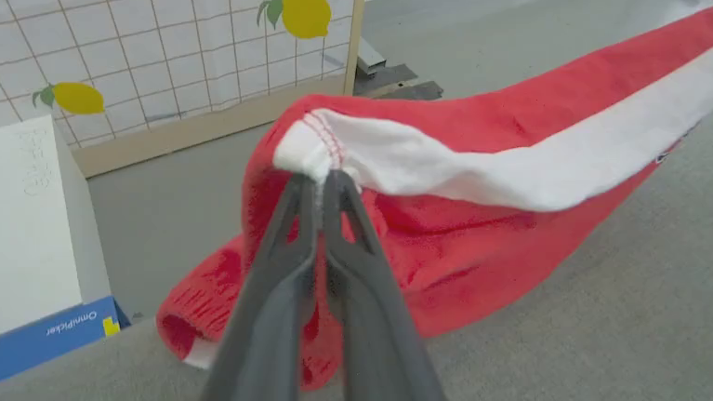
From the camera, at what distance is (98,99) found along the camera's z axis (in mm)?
564

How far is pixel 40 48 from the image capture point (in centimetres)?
47.4

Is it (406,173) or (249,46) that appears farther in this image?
(249,46)

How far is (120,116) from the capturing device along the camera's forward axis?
60.4cm

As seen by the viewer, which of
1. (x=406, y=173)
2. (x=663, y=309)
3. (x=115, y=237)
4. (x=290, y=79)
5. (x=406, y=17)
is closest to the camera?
(x=406, y=173)

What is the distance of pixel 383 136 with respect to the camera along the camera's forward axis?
0.402ft

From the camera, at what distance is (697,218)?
0.925ft

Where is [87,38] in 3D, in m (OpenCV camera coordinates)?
(-0.325, -0.195, 0.497)

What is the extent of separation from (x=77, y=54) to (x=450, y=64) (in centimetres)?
67.2

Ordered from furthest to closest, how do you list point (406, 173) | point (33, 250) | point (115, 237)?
point (115, 237) > point (33, 250) > point (406, 173)

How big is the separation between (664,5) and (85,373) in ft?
4.568

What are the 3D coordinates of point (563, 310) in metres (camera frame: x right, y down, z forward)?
(0.098, 0.052, 0.233)

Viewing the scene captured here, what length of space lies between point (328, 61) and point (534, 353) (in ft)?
2.016

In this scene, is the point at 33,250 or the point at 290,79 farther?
the point at 290,79

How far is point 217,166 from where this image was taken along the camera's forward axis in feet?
2.323

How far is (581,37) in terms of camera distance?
99.7 centimetres

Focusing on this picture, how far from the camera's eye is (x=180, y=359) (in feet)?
0.671

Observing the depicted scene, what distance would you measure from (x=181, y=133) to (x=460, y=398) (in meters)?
0.613

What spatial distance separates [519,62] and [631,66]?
780 millimetres

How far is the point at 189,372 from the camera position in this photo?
0.659ft

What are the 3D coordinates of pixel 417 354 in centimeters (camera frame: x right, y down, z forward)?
(0.8, 2.1, 6.6)

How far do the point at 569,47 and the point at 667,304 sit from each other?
87.1 centimetres
